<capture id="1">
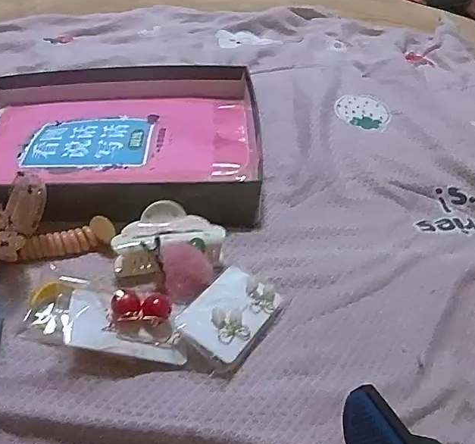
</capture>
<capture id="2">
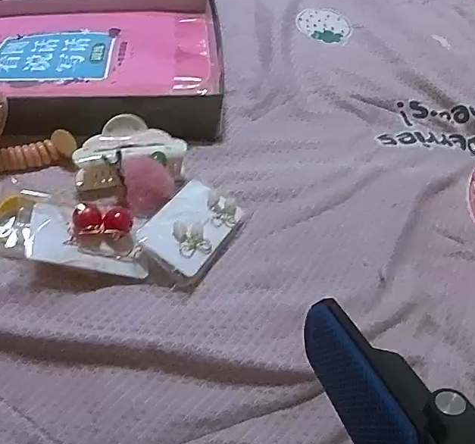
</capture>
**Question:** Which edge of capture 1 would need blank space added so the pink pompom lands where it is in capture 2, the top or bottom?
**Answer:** bottom

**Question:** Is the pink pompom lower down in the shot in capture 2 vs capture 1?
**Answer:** no

